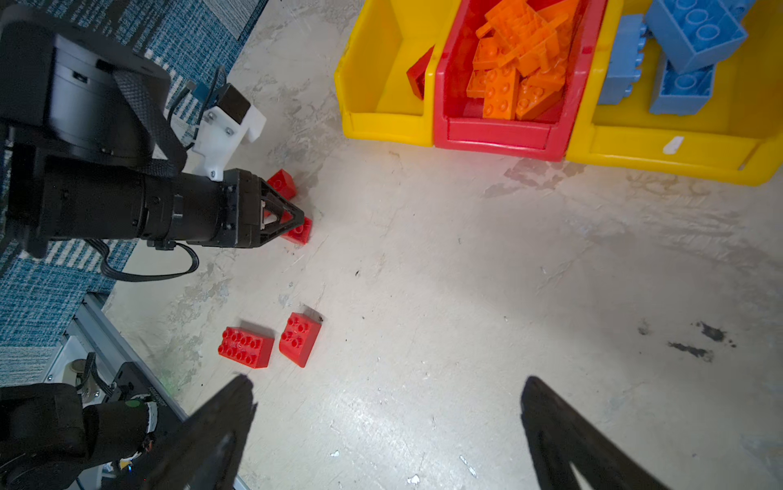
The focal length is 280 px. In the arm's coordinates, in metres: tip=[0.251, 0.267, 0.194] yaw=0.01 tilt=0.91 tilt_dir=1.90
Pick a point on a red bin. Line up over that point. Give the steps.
Red bin: at (500, 136)
Where the gripper would land: (459, 373)
Gap right in the image ≈ 0.064 m
Gap up in the image ≈ 0.191 m
Image right, in the arm's axes = (cos(yaw), sin(yaw)) = (cos(0.01), sin(0.01)) = (1.000, 0.010)
Image up, in the arm's axes = (-sin(yaw), cos(yaw)) = (-0.010, 1.000)
Move = gap right × image right + gap up × image up = 0.064 × (1.000, 0.010) + 0.191 × (-0.010, 1.000) = (0.062, 0.192) m
Target = tip + move = (0.251, 0.267) + (0.062, 0.192) = (0.313, 0.459) m
Length of the move = √(0.062² + 0.192²) = 0.202 m
Lined up already (within 0.02 m)? 0.202 ≥ 0.02, so no
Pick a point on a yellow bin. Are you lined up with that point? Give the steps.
Yellow bin: at (381, 123)
Where the gripper would land: (459, 373)
Gap right in the image ≈ -0.054 m
Gap up in the image ≈ 0.244 m
Image right, in the arm's axes = (cos(yaw), sin(yaw)) = (cos(0.01), sin(0.01)) = (1.000, 0.010)
Image up, in the arm's axes = (-sin(yaw), cos(yaw)) = (-0.010, 1.000)
Move = gap right × image right + gap up × image up = -0.054 × (1.000, 0.010) + 0.244 × (-0.010, 1.000) = (-0.056, 0.243) m
Target = tip + move = (0.251, 0.267) + (-0.056, 0.243) = (0.195, 0.510) m
Length of the move = √((-0.056)² + 0.243²) = 0.249 m
Lined up (within 0.02 m)? 0.249 ≥ 0.02, so no
